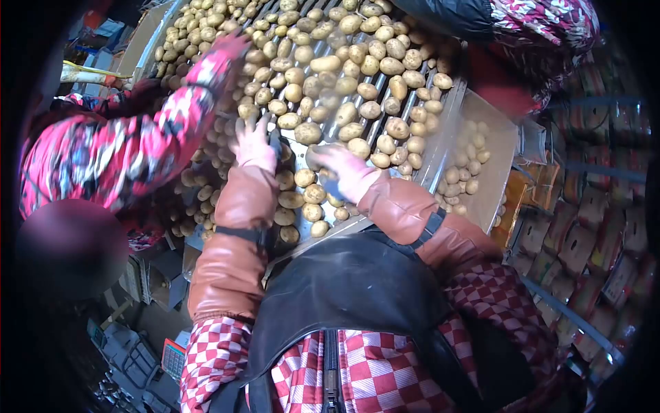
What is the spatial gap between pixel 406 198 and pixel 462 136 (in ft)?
1.601

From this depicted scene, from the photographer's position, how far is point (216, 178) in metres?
0.482

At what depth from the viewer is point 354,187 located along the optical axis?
1.219ft

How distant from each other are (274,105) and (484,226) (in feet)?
2.280

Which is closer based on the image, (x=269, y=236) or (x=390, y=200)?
(x=390, y=200)

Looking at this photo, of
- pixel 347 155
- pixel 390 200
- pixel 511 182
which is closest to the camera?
pixel 390 200

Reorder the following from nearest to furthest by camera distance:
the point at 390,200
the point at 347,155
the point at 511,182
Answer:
1. the point at 390,200
2. the point at 347,155
3. the point at 511,182

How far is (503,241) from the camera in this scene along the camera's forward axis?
0.725 m

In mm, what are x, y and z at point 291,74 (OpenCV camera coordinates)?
(-124, -310, 414)

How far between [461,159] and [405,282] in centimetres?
58.1

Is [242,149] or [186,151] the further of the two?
[242,149]

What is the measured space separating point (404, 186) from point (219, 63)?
0.441 metres

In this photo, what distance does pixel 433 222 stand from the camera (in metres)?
0.324

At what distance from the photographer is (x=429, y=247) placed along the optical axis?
0.322 metres

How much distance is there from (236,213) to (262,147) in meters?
0.141

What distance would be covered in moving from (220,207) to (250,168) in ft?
0.284

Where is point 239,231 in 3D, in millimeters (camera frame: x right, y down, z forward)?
(-177, 43, 325)

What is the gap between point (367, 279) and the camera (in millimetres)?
236

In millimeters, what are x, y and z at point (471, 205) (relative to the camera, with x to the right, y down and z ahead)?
(467, -5, 677)

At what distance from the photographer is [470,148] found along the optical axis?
0.642 metres

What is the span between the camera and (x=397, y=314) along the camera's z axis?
175mm

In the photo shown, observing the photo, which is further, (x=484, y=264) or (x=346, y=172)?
(x=346, y=172)

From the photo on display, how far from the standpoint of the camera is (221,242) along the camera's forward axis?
29.2 cm
